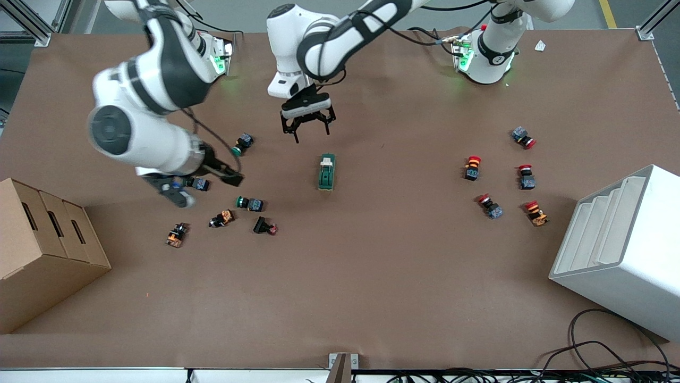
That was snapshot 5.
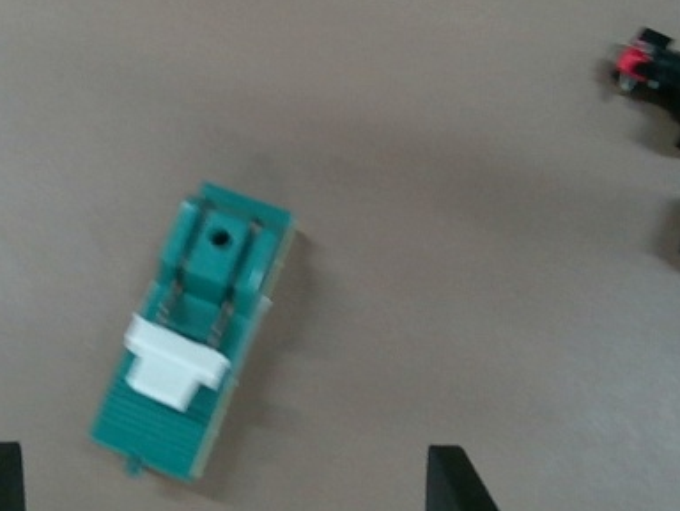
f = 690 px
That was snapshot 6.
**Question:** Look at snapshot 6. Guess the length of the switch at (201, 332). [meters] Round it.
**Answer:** 0.12

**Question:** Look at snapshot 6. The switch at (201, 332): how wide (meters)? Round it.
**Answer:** 0.05

